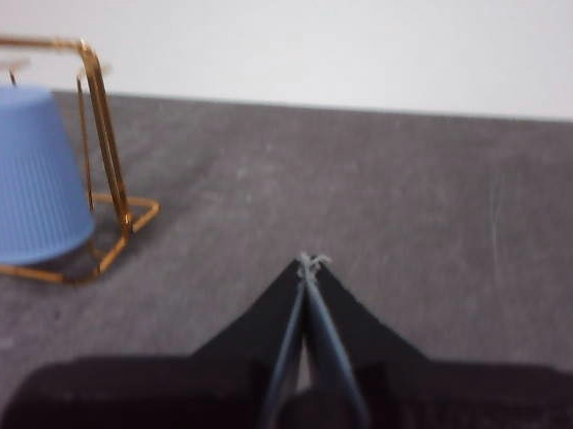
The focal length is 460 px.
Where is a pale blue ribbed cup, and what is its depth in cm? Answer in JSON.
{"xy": [30, 209], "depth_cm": 30.6}
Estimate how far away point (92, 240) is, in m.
0.410
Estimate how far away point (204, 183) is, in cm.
51.4
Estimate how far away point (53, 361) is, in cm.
29.1
